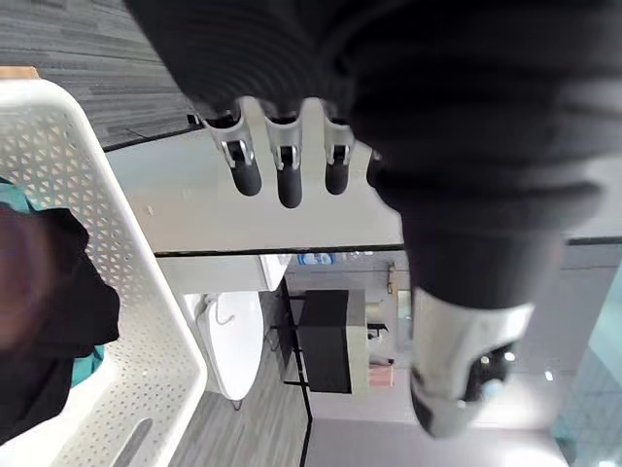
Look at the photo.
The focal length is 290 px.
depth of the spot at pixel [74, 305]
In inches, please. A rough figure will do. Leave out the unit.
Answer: 11
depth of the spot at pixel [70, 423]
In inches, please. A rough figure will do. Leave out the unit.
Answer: 13
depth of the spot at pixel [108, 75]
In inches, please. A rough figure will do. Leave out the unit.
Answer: 39
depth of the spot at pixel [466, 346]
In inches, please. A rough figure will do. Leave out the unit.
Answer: 4
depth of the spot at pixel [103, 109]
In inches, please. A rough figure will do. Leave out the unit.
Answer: 38
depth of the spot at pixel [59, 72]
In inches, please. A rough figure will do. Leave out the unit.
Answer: 32
